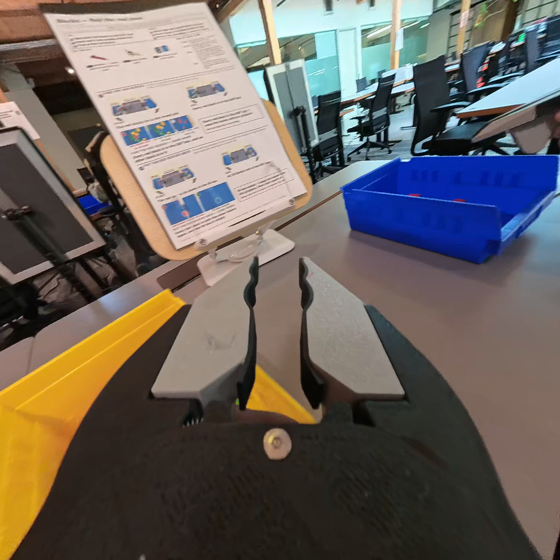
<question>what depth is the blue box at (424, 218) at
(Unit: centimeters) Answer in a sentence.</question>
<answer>The blue box at (424, 218) lies at roughly 39.8cm from the camera.</answer>
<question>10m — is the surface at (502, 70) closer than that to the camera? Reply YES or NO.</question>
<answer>YES.</answer>
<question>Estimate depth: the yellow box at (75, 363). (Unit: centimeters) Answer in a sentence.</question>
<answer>From where the picture was taken, the yellow box at (75, 363) is about 29.5cm away.</answer>
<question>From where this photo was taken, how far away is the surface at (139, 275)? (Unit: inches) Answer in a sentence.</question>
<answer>The z-distance from the camera to the surface at (139, 275) is 84.9in.</answer>
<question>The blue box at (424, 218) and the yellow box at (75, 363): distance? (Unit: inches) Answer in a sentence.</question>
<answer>The 3D distance between the blue box at (424, 218) and the yellow box at (75, 363) comes to 21.8in.</answer>
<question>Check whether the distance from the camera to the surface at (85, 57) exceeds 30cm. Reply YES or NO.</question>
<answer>YES.</answer>
